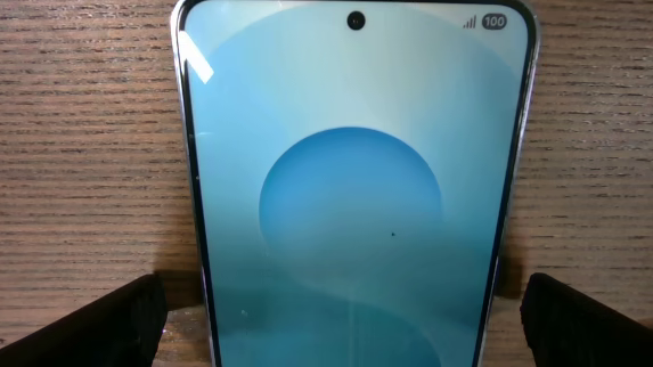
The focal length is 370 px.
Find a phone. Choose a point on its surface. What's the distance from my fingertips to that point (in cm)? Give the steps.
Where the fingertips would meet: pixel (343, 293), depth ≈ 9.5 cm
Phone: pixel (354, 88), depth ≈ 7.6 cm
Ahead = object depth − fingertip depth = 7.6 − 9.5 = -1.9 cm
Right of the fingertips ≈ 0.3 cm
Down from the fingertips ≈ -4.9 cm
Total distance = √(ahead² + right² + down²) = √((-1.9)² + 0.3² + (-4.9)²) = 5.3 cm
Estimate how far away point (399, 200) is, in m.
0.083
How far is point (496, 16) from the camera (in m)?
0.072
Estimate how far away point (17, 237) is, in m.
0.093
